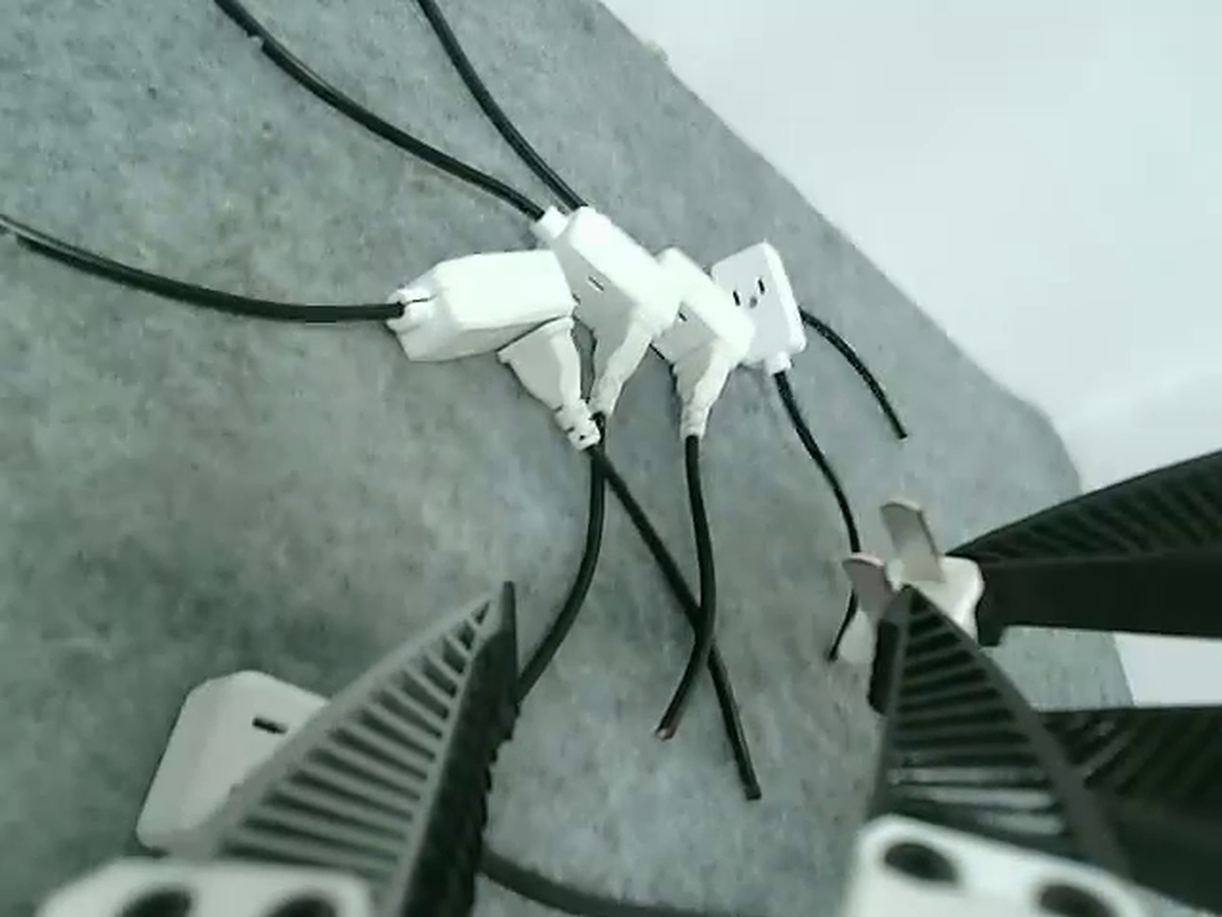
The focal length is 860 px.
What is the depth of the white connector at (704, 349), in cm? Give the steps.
True size ≈ 6.2 cm
Opposite edges: (702, 435), (706, 274)
Size in pixels = √((706 - 702)² + (435 - 274)²) = 161 px
Distance from the camera = focal length · true size / size in pixels = 860 · 6.2 / 161 = 33.1 cm
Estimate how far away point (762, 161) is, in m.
0.50
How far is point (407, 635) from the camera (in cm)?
20.7
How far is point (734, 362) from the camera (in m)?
0.33
